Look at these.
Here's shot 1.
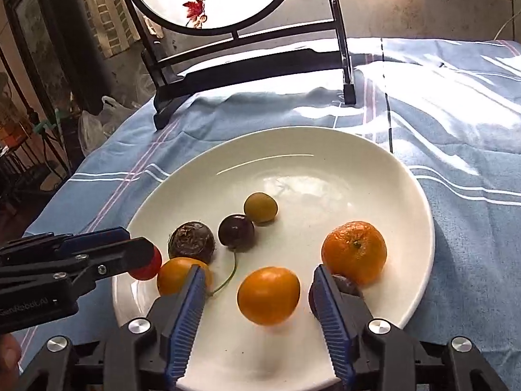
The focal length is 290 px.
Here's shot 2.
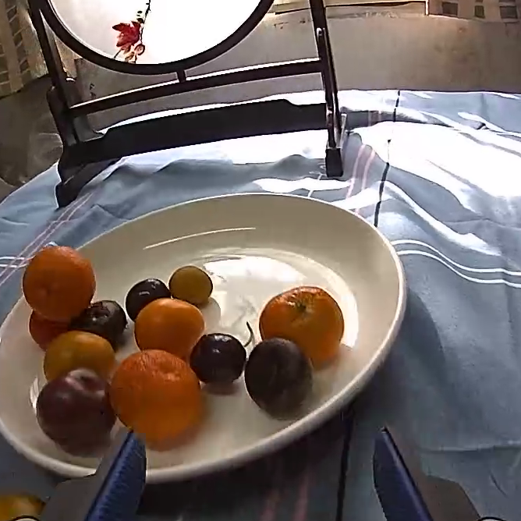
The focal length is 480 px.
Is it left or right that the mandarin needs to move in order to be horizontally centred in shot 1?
left

